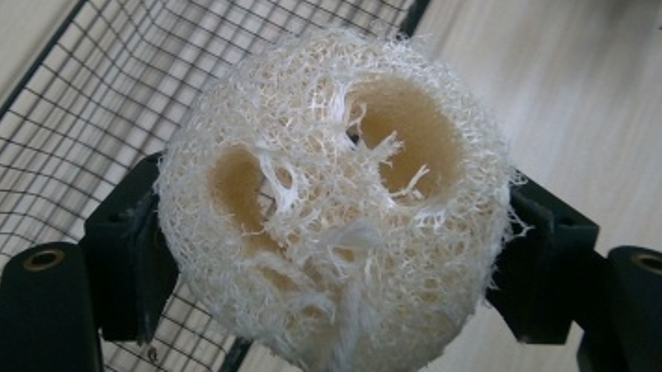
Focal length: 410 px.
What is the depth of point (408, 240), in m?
0.064
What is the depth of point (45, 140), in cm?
25.4
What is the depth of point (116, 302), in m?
0.071
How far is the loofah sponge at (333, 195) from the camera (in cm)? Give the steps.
Physical span ≈ 5.9 cm
Endpoints: (198, 105), (483, 294)
Apparent span = √((483 - 198)² + (294 - 105)²) = 342 px
Depth = focal length × physical span / apparent span = 410 × 5.9 / 342 = 7.1 cm
